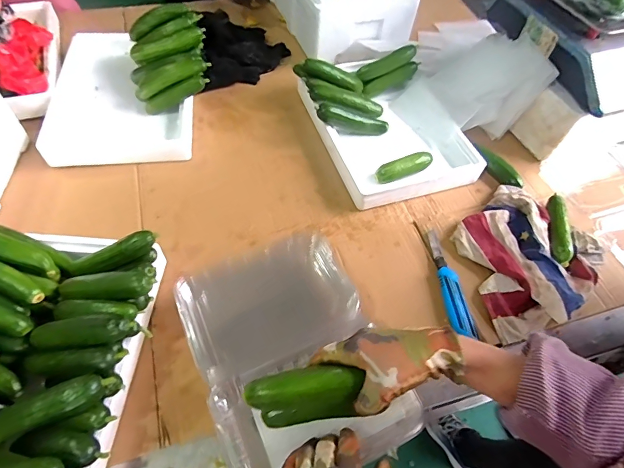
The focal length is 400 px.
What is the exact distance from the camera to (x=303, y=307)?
2.015 ft

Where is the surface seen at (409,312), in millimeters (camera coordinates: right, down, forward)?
(144, 117, 587)

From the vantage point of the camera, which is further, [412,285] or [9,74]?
[9,74]

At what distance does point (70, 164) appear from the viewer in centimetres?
69.7

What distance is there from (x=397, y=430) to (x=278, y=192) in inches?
16.85

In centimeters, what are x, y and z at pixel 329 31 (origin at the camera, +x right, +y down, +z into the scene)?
(3.8, -43.5, 84.8)

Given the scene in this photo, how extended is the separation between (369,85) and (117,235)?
1.914ft

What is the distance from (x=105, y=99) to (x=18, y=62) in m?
0.159

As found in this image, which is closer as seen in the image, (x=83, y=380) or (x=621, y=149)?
(x=83, y=380)

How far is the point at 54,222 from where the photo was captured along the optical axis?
24.85 inches

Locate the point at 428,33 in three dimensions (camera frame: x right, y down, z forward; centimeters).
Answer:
(31.4, -53.9, 106.3)

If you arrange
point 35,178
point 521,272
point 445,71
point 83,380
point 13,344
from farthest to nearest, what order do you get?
point 445,71 → point 35,178 → point 521,272 → point 13,344 → point 83,380

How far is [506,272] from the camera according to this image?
0.616 m

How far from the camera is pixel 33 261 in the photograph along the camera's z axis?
0.504 m

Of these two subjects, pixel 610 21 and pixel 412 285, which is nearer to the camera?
pixel 412 285

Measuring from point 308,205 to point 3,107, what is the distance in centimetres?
54.1

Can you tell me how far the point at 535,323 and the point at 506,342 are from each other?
5.9 centimetres

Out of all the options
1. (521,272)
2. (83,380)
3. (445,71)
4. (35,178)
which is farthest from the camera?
(445,71)

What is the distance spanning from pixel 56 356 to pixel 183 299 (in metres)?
0.148

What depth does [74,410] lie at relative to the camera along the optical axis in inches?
15.85

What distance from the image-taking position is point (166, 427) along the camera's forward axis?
48.4 cm

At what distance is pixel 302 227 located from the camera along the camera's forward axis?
2.219 feet

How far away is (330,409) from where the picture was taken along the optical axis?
38.4 cm
